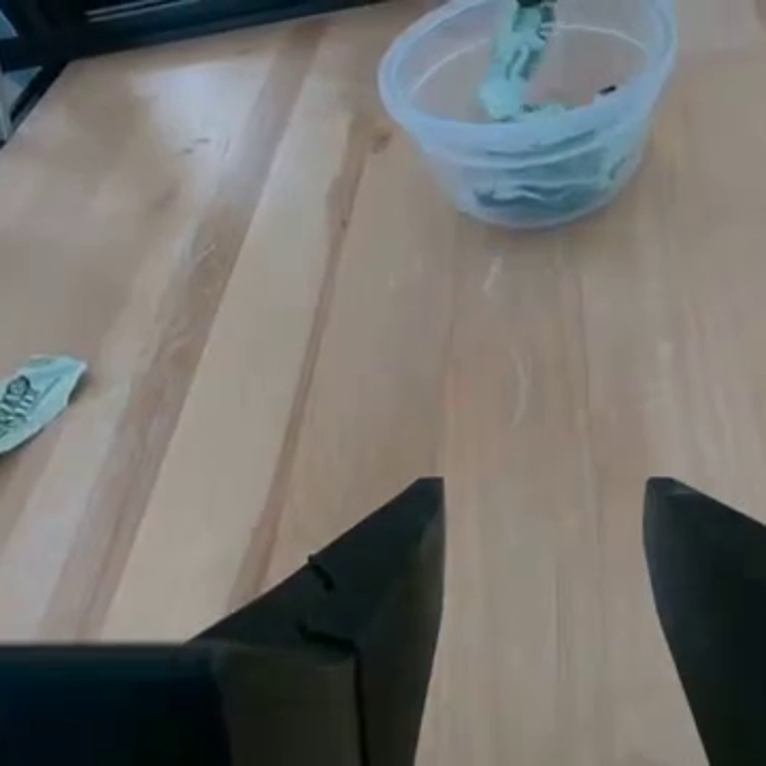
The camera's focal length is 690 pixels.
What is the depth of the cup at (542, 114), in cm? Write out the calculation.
Real size ≈ 8.6 cm
Edges: (390, 114), (652, 114)
Size in the image = 652 − 390 = 262 px
Distance = focal length × real size / size in the image = 690 × 8.6 / 262 = 22.6 cm
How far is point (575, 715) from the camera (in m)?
0.154
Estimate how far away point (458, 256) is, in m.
0.257
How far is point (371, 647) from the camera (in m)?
0.062
